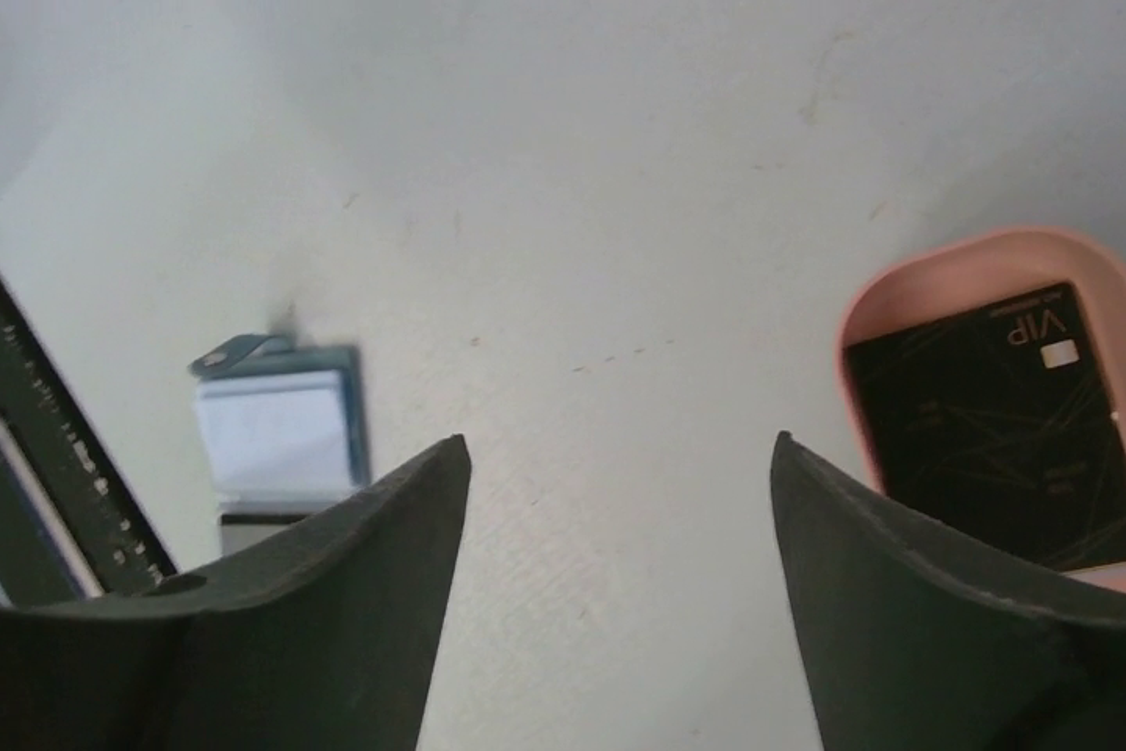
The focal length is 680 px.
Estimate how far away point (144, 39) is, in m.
0.392
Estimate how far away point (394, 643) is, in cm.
10.2
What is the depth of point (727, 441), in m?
0.305
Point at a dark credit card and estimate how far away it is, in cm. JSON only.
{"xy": [990, 418], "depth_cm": 26.5}
